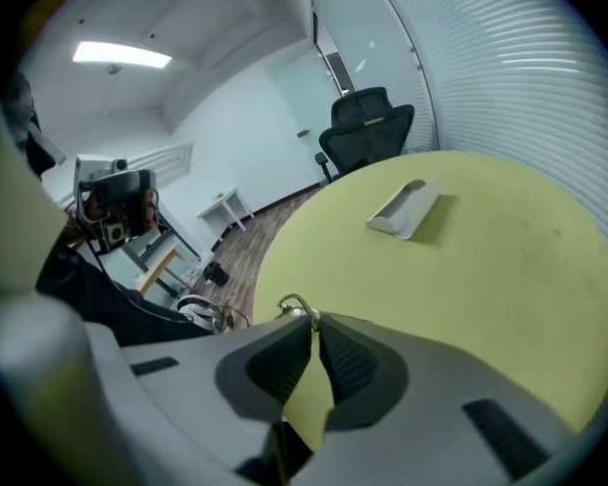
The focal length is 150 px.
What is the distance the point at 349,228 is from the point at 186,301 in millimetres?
1704

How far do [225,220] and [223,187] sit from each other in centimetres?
83.6

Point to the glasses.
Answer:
(294, 307)

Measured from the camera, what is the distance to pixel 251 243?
2.35 meters

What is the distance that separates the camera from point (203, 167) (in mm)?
2579

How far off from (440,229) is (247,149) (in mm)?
2998

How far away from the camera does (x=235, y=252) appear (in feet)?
7.85

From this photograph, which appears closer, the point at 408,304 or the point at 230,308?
the point at 408,304

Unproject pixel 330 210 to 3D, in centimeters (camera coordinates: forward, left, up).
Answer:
(40.2, -7.3, 8.8)

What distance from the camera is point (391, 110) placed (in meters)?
0.49

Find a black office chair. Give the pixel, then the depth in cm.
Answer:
(371, 124), 53.6 cm

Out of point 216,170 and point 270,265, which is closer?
point 270,265

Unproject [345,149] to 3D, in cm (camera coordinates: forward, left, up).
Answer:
(70.0, -21.5, 49.5)

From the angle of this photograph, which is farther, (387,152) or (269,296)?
(387,152)

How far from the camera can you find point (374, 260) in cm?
22.2

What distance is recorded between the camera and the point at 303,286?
254mm

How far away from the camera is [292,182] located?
2.73 metres

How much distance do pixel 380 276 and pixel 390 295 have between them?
0.03 m

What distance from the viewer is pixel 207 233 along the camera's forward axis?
287.3 centimetres
